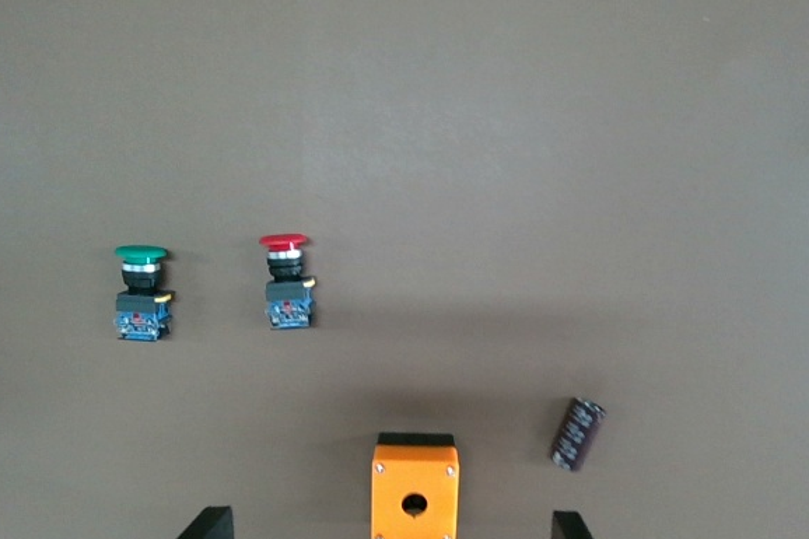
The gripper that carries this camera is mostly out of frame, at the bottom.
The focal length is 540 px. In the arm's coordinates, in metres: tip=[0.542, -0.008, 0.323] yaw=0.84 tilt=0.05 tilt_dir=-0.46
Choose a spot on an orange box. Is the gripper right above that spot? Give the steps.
Orange box: at (416, 472)
Where the gripper would land: (412, 333)
Offset right in the image ~ 0.003 m
Offset up in the image ~ -0.106 m
Image right, in the arm's axes = (cos(yaw), sin(yaw)) = (cos(0.84), sin(0.84)) = (0.667, 0.745)
Image up, in the arm's axes = (-sin(yaw), cos(yaw)) = (-0.745, 0.667)
Move = offset right * image right + offset up * image up = 0.003 * (0.667, 0.745) + (-0.106) * (-0.745, 0.667) = (0.081, -0.068) m
New position = tip + move = (0.542, -0.008) + (0.081, -0.068) = (0.623, -0.076) m
Length of the move = sqrt(0.081**2 + (-0.068)**2) = 0.106 m
Lined up (within 0.02 m)? 0.106 >= 0.02, so no
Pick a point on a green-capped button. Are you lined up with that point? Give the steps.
Green-capped button: at (132, 254)
Where the gripper would land: (412, 333)
Offset right in the image ~ -0.225 m
Offset up in the image ~ 0.076 m
Image right, in the arm's axes = (cos(yaw), sin(yaw)) = (cos(0.84), sin(0.84)) = (0.667, 0.745)
Image up, in the arm's axes = (-sin(yaw), cos(yaw)) = (-0.745, 0.667)
Move = offset right * image right + offset up * image up = -0.225 * (0.667, 0.745) + 0.076 * (-0.745, 0.667) = (-0.207, -0.117) m
New position = tip + move = (0.542, -0.008) + (-0.207, -0.117) = (0.335, -0.125) m
Length of the move = sqrt((-0.207)**2 + (-0.117)**2) = 0.238 m
Lined up (within 0.02 m)? 0.238 >= 0.02, so no
